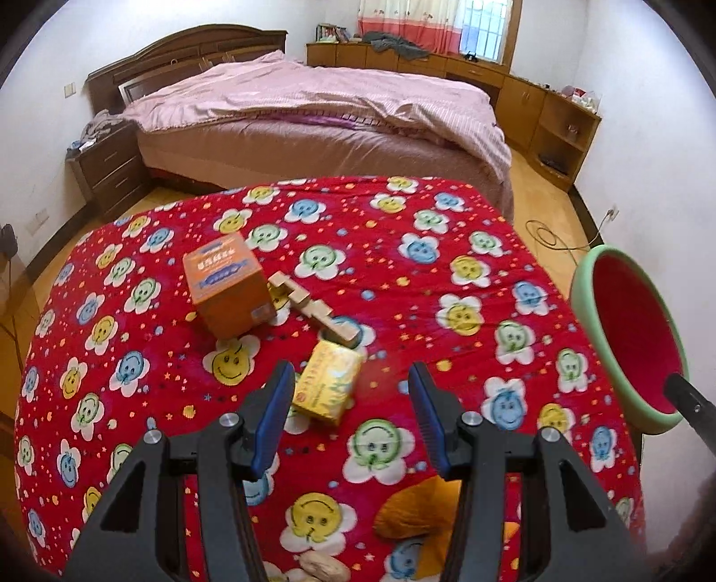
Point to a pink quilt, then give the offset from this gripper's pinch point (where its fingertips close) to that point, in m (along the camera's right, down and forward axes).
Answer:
(313, 103), offset (-0.140, -0.679, 0.622)

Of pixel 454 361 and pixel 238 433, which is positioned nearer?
pixel 238 433

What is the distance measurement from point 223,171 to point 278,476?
1207mm

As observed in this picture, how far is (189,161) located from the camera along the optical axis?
1031mm

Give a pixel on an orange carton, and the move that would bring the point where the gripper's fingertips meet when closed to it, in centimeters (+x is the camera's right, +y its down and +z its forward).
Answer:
(228, 286), offset (-6.8, -4.0, 0.8)

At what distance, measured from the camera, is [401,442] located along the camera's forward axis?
5.29 inches

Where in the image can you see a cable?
[550,237]

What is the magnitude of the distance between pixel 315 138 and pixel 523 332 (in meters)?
0.832

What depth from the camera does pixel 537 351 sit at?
17.1 centimetres

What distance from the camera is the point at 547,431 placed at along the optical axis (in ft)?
0.198

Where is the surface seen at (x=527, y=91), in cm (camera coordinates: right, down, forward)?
(167.0, -197.8, 169.4)

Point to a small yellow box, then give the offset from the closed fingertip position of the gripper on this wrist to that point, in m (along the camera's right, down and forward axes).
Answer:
(329, 387), offset (-0.013, 0.012, 0.004)

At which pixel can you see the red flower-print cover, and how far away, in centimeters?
[402, 278], 21.1 centimeters

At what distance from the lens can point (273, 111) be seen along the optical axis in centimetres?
79.9

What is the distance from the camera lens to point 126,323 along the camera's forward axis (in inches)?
6.50

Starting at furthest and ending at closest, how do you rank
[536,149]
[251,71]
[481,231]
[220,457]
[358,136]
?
[536,149]
[251,71]
[358,136]
[481,231]
[220,457]

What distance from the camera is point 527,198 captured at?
4.987 feet

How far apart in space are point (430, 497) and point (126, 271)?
29.8 cm

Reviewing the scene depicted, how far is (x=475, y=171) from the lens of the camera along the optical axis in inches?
25.90

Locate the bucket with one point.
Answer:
(627, 331)

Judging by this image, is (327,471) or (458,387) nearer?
(327,471)

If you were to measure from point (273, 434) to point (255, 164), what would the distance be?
1.052 meters

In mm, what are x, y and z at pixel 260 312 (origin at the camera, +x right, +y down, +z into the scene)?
(-59, 10, 164)
